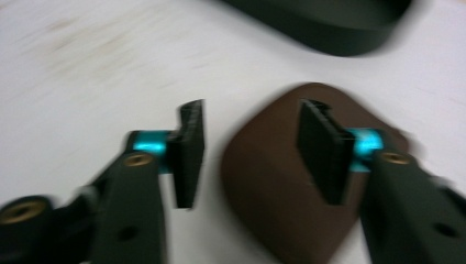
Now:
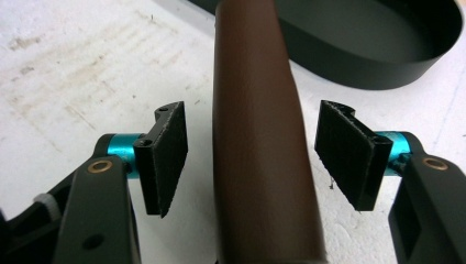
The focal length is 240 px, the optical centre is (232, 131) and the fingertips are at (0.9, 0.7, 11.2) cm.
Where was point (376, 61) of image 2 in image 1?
[352, 28]
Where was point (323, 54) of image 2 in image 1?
[311, 27]
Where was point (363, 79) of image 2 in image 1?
[344, 47]
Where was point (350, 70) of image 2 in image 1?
[332, 40]
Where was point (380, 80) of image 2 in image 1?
[357, 47]
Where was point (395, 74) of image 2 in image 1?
[367, 39]
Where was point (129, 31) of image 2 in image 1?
[145, 14]
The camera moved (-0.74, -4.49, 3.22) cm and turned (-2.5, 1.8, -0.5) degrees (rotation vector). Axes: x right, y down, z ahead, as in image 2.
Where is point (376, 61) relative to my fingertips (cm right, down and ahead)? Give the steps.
Match in image 1: (352, 28)
Lens distortion: small
Corrected for the turn = (352, 28) rotated by (2.5, -1.8, 0.5) degrees = (346, 18)
Shift in y = 18 - 61 = -43 px
Pixels from centre = 18 - 131 = -113 px
Depth = (focal length · move down - pixels from centre · move ahead) / shift = (240 · (-4.49) - (-113) · 3.22) / (-43) = (-1077.6 - (-363.86)) / (-43) = -713.74 / (-43) = 16.6 cm
Right of the camera ≈ 10.0 cm
Down from the camera ≈ -5.0 cm
Offset = (right, down, depth) - fingertips = (10.0, -5.0, 16.6) - (0.9, 0.7, 11.2) = (9.1, -5.7, 5.4) cm
Is that point where the fingertips would close? no
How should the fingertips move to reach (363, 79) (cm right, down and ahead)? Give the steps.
Match in image 1: (344, 47)
Lens distortion: small
Corrected for the turn = (344, 47) rotated by (2.5, -1.8, 0.5) degrees = (337, 37)
Shift in y = 37 - 79 = -42 px
Pixels from centre = 37 - 131 = -94 px
Depth = (focal length · move down - pixels from centre · move ahead) / shift = (240 · (-4.49) - (-94) · 3.22) / (-42) = (-1077.6 - (-302.68)) / (-42) = -774.92 / (-42) = 18.5 cm
Right of the camera = (x - centre x) · depth / focal length = (363 - 232) · 18.5 / 240 = 10.1 cm
Down from the camera = (y - centre y) · depth / focal length = (79 - 131) · 18.5 / 240 = -4.0 cm
Offset = (right, down, depth) - fingertips = (10.1, -4.0, 18.5) - (0.9, 0.7, 11.2) = (9.2, -4.7, 7.3) cm
Is that point where the fingertips would close? no
